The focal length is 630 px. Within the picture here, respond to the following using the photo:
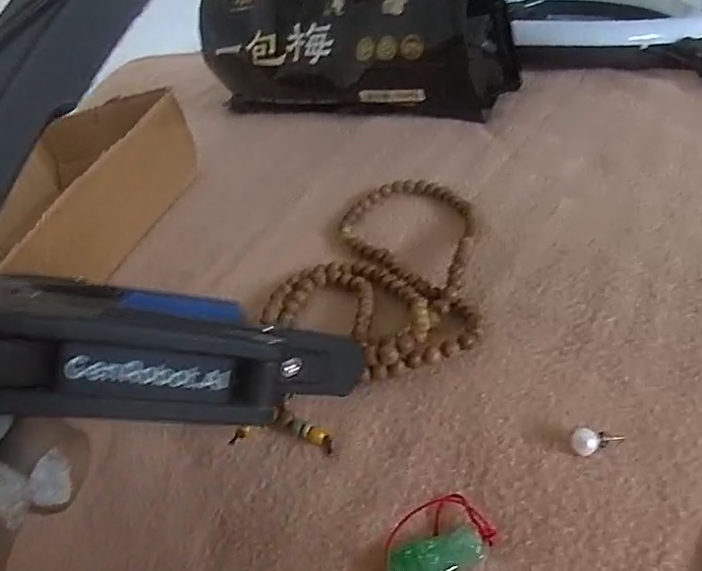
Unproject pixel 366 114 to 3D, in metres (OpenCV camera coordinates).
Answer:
(0.007, -0.118, 0.421)

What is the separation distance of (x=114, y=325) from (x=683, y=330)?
0.611 feet

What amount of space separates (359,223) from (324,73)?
0.166 metres

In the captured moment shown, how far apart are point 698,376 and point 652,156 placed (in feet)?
0.532

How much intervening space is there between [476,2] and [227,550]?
32.1 centimetres

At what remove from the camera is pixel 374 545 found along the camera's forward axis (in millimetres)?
171

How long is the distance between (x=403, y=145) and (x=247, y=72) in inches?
6.51

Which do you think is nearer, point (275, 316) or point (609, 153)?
point (275, 316)

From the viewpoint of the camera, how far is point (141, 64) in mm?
706

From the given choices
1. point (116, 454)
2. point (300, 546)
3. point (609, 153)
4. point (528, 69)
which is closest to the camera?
point (300, 546)

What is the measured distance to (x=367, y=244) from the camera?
0.292 m

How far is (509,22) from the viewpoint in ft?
1.240

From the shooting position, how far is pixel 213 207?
0.370 metres

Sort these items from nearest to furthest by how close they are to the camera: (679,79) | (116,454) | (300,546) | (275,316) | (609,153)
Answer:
1. (300,546)
2. (116,454)
3. (275,316)
4. (609,153)
5. (679,79)

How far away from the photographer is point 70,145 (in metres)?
0.451

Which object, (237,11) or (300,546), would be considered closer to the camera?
(300,546)

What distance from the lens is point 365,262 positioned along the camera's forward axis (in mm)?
282

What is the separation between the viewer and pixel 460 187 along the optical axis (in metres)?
0.314

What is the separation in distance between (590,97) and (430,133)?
108 mm

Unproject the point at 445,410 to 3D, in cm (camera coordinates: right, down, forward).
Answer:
(3.1, 4.1, 20.2)

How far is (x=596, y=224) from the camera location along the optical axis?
0.265 meters

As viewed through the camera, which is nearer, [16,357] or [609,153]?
[16,357]

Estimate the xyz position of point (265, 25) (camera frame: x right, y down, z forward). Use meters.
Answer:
(-0.069, -0.196, 0.437)
